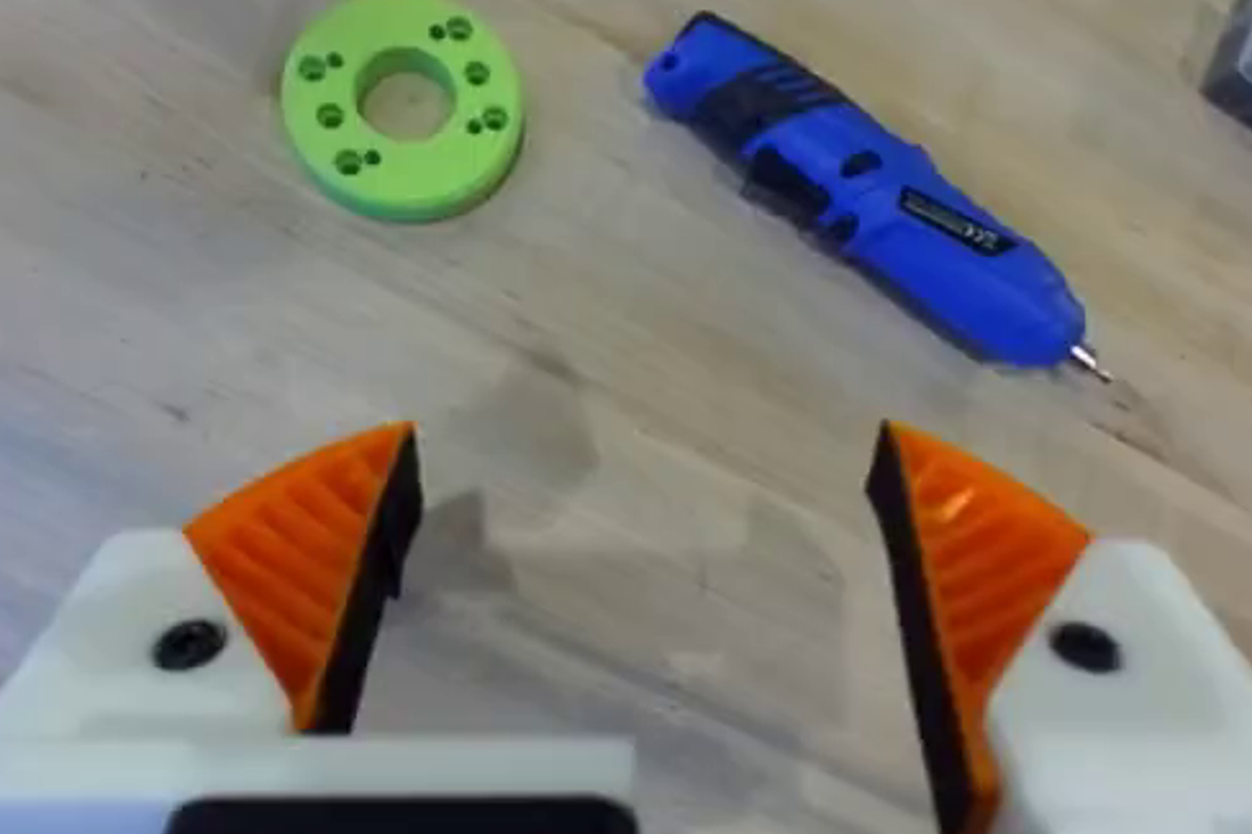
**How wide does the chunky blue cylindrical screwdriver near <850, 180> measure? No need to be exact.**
0.05 m.

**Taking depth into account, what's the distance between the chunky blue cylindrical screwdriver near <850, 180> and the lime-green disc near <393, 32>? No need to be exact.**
0.18 m.

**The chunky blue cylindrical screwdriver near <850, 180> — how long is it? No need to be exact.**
0.23 m.

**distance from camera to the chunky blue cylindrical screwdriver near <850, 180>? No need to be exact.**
0.37 m.

